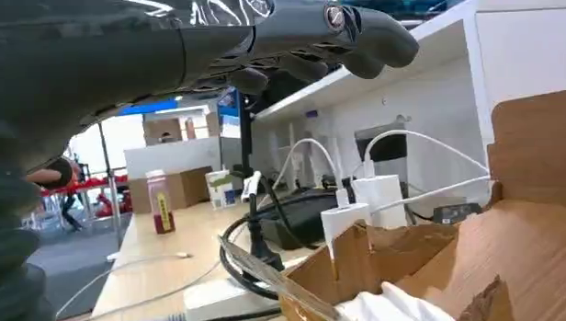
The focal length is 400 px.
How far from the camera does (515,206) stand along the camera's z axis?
0.237 metres

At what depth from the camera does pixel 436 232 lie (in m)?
0.235

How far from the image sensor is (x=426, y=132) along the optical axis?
2.001 ft

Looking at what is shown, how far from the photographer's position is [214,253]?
59.2cm
